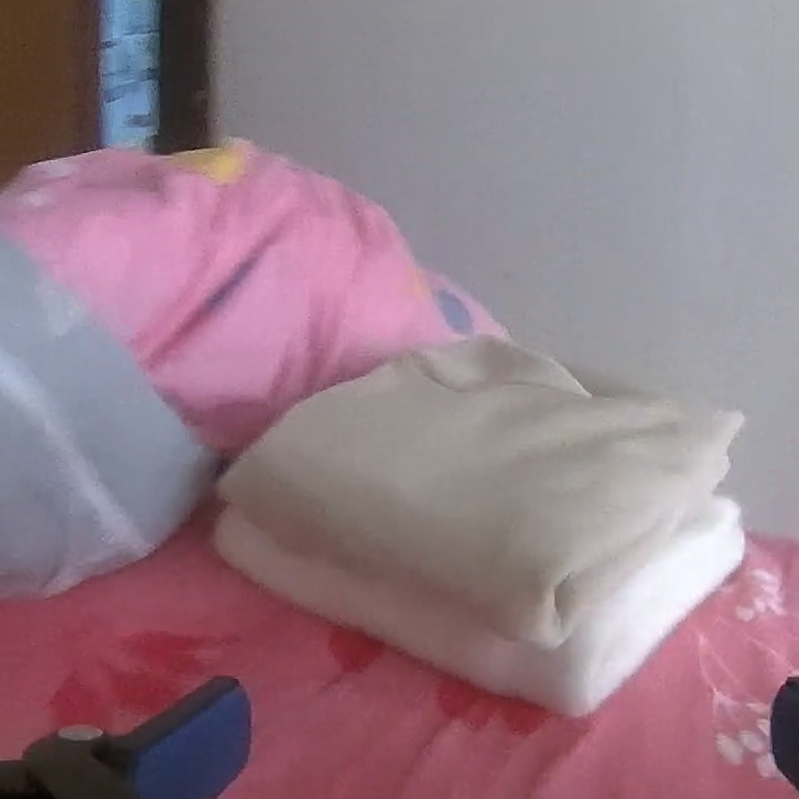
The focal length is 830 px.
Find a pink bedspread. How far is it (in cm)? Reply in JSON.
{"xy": [402, 787], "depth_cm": 36.5}
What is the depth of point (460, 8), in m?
1.336
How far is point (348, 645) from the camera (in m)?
0.472
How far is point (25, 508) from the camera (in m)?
0.432
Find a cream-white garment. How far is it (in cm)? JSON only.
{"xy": [463, 473], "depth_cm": 43.1}
